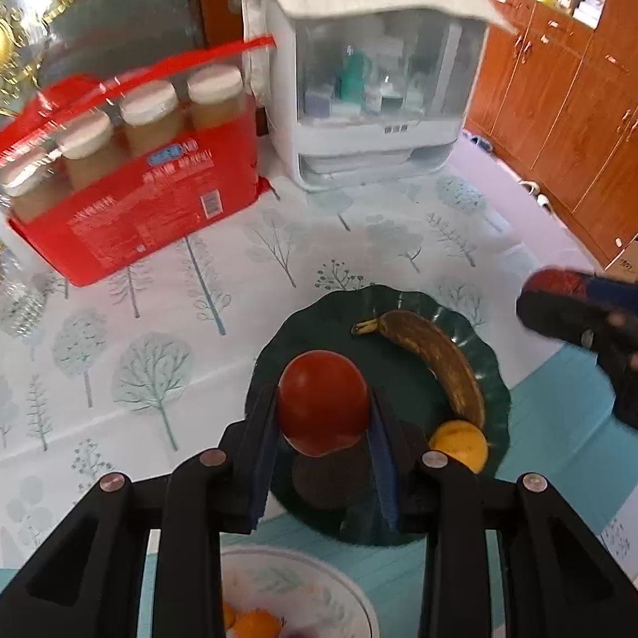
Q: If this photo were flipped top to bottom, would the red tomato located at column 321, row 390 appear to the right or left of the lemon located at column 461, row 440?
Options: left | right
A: left
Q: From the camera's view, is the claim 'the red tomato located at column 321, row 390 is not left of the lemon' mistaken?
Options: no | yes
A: yes
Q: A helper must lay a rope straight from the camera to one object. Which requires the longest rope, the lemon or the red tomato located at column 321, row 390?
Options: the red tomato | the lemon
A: the lemon
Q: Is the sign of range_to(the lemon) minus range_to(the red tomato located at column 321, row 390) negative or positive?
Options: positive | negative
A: positive
